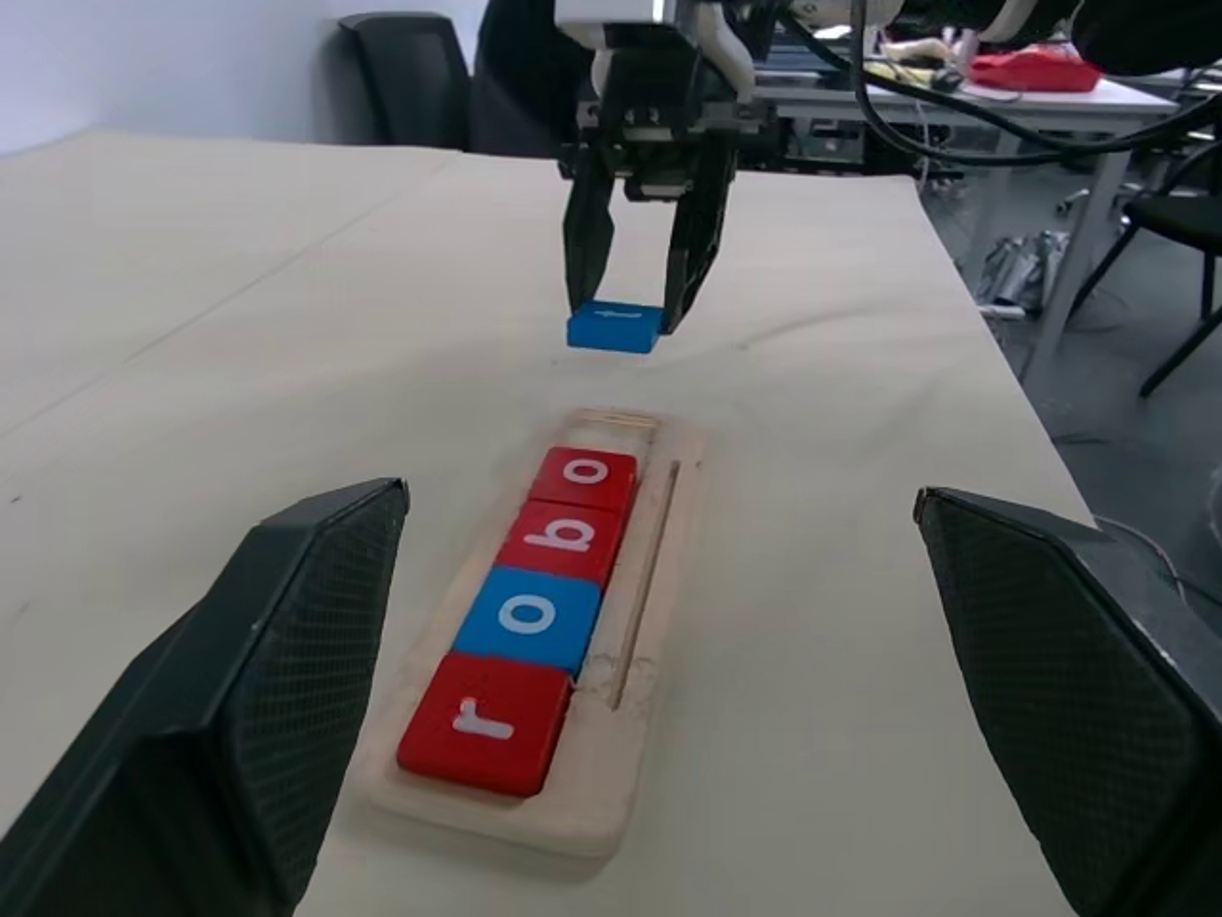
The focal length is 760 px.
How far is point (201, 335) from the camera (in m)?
0.37
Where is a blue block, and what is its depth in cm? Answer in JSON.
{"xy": [527, 616], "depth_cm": 19.6}
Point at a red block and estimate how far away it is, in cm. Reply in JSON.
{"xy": [485, 725], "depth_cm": 16.8}
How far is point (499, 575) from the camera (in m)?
0.21
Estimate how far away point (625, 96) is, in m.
0.26
